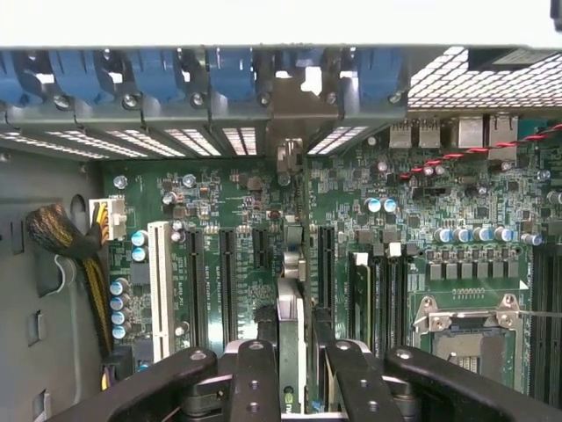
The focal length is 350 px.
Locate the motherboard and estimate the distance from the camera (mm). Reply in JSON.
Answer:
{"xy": [255, 212], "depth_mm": 217}

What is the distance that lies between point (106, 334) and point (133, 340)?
1.7 centimetres

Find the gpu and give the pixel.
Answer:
[291,307]

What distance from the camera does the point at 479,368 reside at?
22.9 centimetres

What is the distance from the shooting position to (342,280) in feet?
0.728

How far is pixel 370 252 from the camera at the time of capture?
0.210m

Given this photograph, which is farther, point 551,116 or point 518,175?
point 518,175

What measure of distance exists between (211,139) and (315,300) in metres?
0.126

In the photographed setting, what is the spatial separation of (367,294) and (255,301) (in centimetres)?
7.1

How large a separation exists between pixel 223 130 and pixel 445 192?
0.159 meters

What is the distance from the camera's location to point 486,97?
16.2 centimetres

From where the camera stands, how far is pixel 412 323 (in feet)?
0.740

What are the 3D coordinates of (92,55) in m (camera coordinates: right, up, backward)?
(-0.048, 0.041, -0.088)

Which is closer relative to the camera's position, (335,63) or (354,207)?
(335,63)

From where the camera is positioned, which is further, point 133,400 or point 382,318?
point 382,318

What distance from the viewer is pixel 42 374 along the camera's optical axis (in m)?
0.161

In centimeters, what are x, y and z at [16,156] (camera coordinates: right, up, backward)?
(-11.3, 2.5, -14.6)

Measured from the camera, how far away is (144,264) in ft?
0.689

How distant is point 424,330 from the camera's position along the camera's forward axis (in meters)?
0.226
